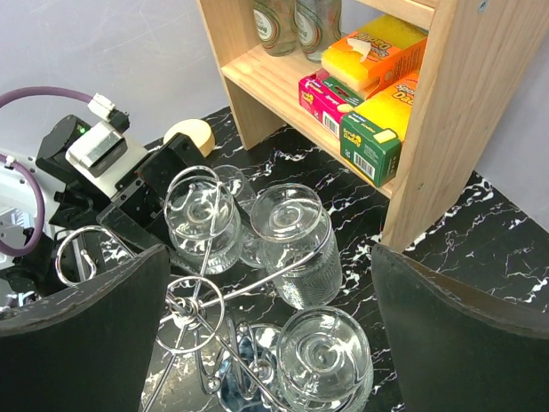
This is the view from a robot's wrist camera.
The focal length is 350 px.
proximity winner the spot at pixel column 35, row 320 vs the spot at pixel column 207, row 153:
the spot at pixel column 35, row 320
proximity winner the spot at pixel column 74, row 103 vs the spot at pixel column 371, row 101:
the spot at pixel column 371, row 101
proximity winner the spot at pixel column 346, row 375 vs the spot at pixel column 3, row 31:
the spot at pixel column 346, row 375
